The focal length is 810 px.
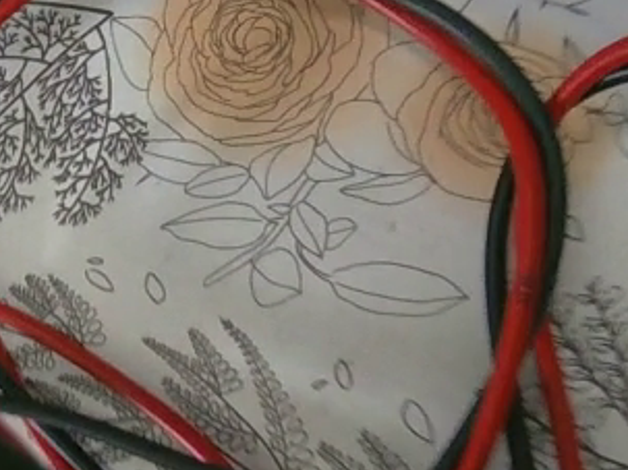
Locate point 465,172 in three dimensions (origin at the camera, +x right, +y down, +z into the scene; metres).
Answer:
(0.023, -0.009, 0.132)

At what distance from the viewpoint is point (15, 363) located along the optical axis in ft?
0.44

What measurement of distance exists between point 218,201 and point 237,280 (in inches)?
0.55

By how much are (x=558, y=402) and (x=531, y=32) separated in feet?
0.19

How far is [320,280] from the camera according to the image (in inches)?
5.16

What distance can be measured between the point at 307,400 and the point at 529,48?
65 mm

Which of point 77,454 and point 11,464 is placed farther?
point 77,454

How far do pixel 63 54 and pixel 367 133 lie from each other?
0.06 metres

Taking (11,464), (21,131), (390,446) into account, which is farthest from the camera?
(21,131)

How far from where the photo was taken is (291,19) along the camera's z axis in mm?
142

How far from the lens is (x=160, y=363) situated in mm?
131

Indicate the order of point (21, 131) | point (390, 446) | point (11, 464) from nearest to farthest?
1. point (11, 464)
2. point (390, 446)
3. point (21, 131)

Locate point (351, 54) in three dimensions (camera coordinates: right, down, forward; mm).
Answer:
(6, -30, 139)

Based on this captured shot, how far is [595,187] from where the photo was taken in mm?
129

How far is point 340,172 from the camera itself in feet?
0.44

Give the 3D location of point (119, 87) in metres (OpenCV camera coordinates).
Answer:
(-0.035, -0.026, 0.144)

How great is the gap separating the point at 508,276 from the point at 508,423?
0.071ft

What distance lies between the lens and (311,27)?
141mm

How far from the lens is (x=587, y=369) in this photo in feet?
0.40

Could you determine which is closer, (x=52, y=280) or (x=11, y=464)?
(x=11, y=464)

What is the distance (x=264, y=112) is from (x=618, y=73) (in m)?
0.05

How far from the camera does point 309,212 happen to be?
13.4 centimetres
